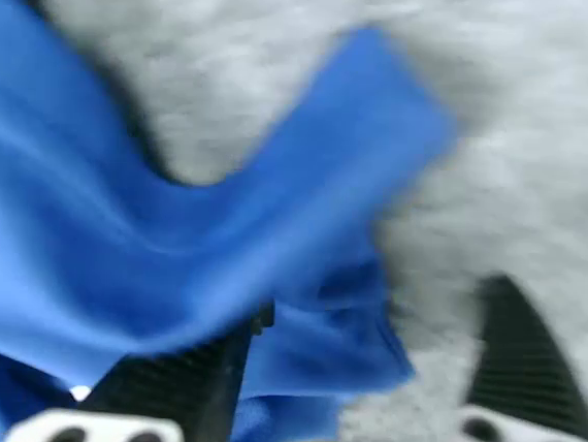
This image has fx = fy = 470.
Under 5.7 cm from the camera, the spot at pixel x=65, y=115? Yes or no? no
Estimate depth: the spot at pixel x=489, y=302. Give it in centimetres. 10.8 cm
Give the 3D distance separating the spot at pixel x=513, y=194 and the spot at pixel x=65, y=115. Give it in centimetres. 8.7 cm
